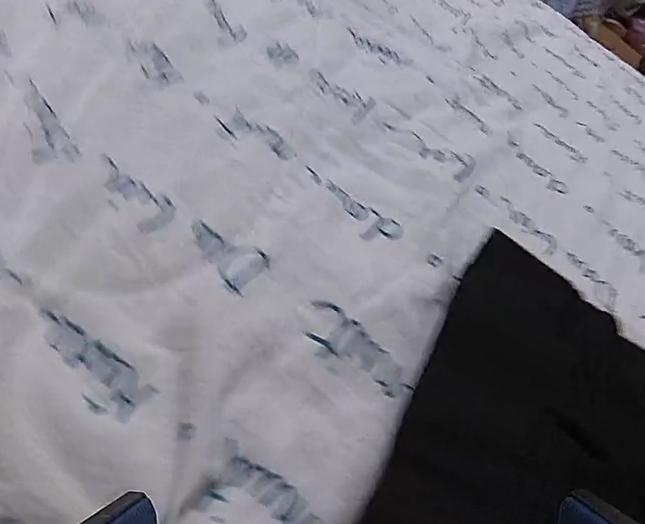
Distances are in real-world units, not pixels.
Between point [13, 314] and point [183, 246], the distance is 2.5in.
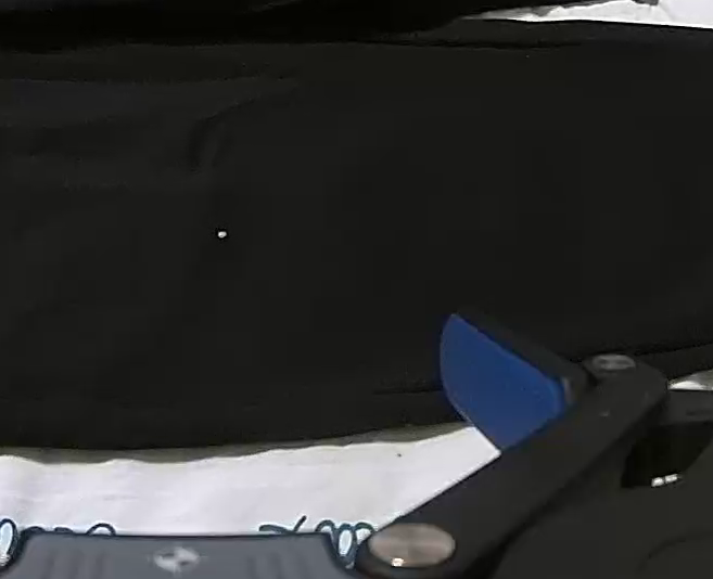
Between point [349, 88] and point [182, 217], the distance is 3.4in.
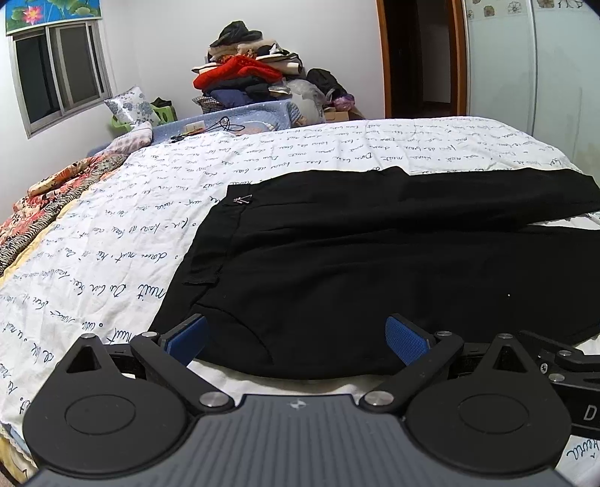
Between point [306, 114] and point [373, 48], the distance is 44.8in.
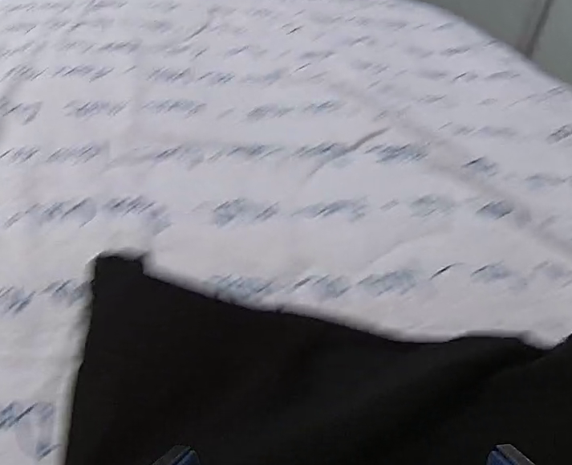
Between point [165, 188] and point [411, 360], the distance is 7.2in.
